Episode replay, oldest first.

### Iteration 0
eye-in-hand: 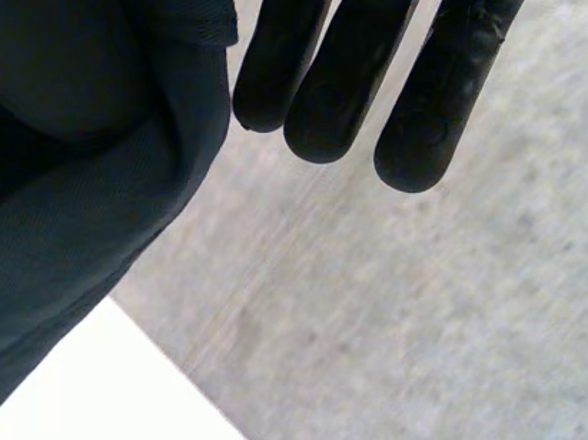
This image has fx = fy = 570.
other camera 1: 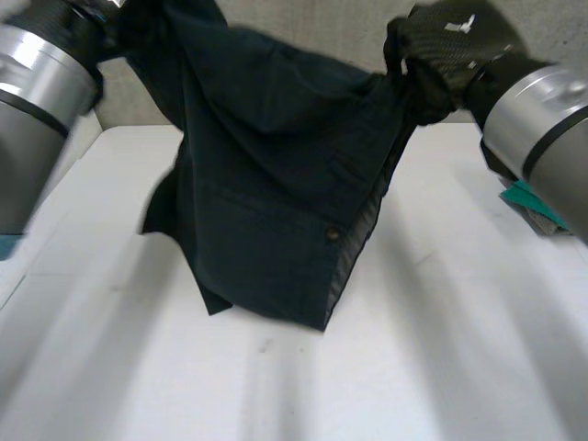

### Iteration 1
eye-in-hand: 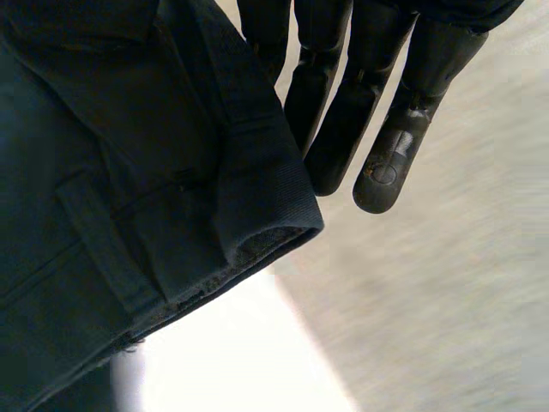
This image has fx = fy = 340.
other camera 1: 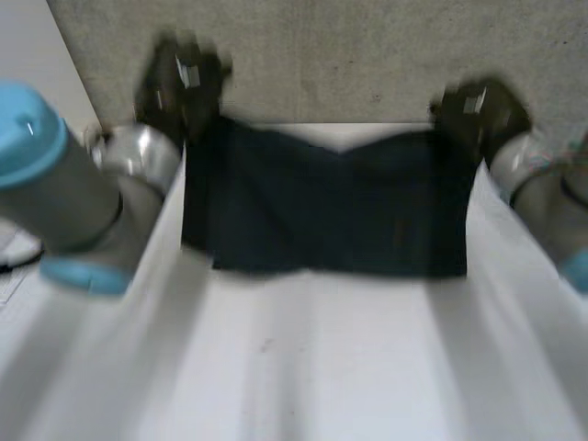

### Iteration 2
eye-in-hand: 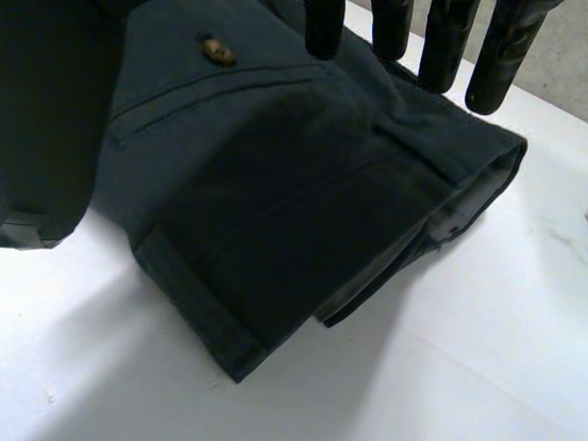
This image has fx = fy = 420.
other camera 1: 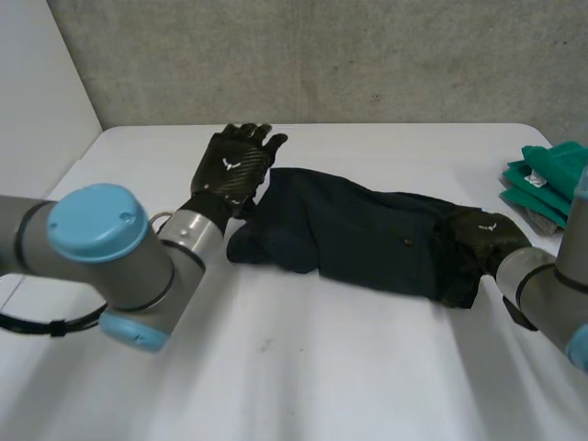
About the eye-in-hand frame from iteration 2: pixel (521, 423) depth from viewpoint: 6.6 inches
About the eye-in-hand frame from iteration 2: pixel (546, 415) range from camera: 6.8 inches
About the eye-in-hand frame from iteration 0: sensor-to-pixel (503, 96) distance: 24.8 inches
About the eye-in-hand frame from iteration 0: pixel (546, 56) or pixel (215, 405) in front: pixel (546, 56)
